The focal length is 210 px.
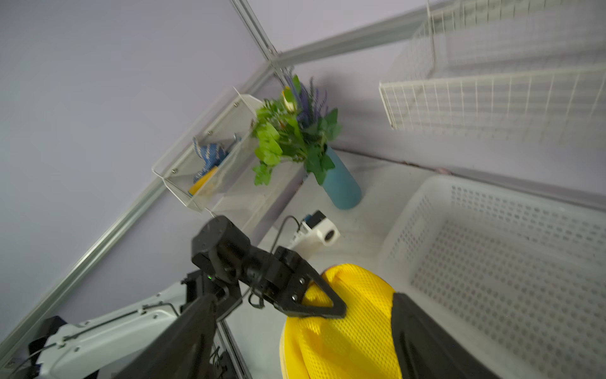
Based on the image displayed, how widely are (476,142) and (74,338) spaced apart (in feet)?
2.464

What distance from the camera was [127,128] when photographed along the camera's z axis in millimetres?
532

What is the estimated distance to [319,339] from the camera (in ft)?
0.822

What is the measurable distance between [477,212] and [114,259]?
36.22 inches

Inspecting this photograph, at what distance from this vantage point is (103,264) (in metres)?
0.576

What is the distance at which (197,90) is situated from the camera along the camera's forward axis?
0.598 m

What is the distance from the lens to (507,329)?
365mm

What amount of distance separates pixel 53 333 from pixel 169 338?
382 millimetres

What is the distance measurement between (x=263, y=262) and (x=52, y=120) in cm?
55.9

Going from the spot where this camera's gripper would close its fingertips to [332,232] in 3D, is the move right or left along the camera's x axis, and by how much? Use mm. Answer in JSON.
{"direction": "right", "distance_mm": 53}

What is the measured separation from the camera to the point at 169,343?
0.067m

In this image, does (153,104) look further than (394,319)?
Yes

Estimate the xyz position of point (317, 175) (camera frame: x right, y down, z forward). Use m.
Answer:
(0.041, -0.021, 0.470)

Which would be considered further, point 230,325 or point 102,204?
point 230,325

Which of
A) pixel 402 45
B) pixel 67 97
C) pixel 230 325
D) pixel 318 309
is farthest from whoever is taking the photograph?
pixel 230 325

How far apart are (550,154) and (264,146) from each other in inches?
21.08

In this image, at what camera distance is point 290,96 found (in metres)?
0.492

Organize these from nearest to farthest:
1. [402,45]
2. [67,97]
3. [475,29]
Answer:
[475,29], [402,45], [67,97]

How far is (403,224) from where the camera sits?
0.461 metres

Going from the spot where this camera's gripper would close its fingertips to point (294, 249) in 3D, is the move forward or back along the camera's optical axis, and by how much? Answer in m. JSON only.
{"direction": "forward", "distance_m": 0.240}

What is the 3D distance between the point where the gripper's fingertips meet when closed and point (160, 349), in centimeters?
5.3

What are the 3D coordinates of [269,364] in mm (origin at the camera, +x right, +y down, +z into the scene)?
(-79, 437, 555)

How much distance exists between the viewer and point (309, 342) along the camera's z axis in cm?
24.8

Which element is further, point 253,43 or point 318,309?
point 253,43

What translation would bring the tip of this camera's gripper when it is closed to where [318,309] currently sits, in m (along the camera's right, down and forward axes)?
(0.023, 0.091, 0.165)

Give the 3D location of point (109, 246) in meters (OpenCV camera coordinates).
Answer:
(-0.506, 0.152, 0.565)

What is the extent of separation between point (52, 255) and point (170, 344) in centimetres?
73.0
